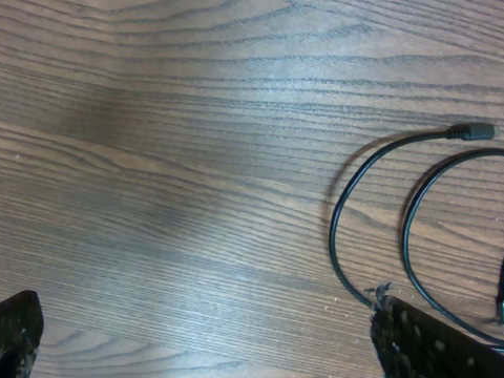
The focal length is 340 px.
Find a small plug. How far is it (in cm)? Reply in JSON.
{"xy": [474, 130], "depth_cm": 24.5}
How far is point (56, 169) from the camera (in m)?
0.253
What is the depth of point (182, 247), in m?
0.271
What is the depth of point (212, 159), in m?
0.251
